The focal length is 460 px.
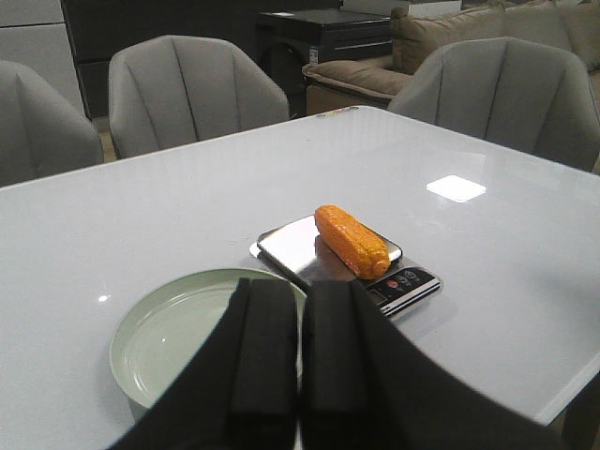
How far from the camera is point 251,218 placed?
0.693 m

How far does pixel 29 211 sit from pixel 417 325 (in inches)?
23.59

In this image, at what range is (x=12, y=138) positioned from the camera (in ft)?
3.287

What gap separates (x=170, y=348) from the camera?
1.467ft

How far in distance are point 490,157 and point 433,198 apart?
0.229m

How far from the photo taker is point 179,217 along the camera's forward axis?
2.285ft

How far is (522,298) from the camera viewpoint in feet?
1.746

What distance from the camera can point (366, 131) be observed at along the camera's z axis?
40.89 inches

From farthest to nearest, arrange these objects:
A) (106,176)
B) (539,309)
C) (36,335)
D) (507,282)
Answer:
1. (106,176)
2. (507,282)
3. (539,309)
4. (36,335)

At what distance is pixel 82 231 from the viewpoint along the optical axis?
0.663 meters

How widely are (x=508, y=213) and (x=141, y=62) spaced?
0.932m

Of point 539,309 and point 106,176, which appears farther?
point 106,176

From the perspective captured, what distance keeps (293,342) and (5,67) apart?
1164 millimetres

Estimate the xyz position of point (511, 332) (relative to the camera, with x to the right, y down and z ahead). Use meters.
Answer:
(0.220, 0.134, 0.484)

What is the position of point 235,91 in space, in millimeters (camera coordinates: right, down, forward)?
(-181, -314, 1281)

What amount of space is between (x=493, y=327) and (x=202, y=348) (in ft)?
1.555

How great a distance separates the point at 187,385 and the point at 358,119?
1077 millimetres

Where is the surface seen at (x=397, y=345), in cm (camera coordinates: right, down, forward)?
(1.8, 2.6, 8.4)

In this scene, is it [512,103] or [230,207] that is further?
[512,103]

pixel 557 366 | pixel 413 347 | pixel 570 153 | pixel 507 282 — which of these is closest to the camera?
pixel 413 347

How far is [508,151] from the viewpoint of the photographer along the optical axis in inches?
36.58

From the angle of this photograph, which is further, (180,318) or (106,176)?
(106,176)

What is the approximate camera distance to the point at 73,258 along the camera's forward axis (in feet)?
1.981
